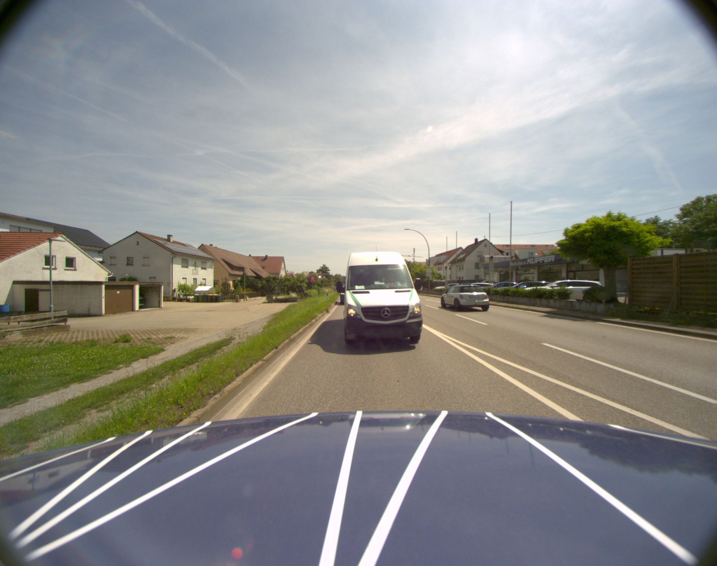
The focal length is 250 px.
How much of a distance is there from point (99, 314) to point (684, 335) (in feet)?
98.0

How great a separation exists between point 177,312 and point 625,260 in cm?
2879

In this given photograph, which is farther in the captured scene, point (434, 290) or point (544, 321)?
point (434, 290)

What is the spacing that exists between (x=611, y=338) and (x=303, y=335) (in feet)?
28.7

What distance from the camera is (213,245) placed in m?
53.5

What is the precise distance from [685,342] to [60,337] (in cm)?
2136

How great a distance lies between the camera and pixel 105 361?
21.9ft

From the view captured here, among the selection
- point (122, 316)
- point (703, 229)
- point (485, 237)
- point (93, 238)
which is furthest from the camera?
point (485, 237)

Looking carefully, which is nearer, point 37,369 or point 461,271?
point 37,369

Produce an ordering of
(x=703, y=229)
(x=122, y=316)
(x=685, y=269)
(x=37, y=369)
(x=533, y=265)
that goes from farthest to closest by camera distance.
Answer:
(x=703, y=229) → (x=533, y=265) → (x=122, y=316) → (x=685, y=269) → (x=37, y=369)

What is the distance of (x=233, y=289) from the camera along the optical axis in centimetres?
5126

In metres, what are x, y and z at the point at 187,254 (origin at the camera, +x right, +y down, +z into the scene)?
(-25.13, -4.55, 36.80)

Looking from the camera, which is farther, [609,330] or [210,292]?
[210,292]

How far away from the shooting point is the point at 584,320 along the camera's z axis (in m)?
9.62

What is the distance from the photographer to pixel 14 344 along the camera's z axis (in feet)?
30.9

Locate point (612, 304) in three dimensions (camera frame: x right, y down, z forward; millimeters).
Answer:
(10657, 798, 10615)

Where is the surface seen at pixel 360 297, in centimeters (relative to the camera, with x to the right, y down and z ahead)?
(0, 29, 631)

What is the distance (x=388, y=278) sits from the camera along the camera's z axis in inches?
308

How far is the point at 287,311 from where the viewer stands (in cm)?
1898

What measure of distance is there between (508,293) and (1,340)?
25.1 meters

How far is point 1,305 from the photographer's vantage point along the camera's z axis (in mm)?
17331

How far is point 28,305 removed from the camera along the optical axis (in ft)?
59.4

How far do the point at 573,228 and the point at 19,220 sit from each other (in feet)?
161
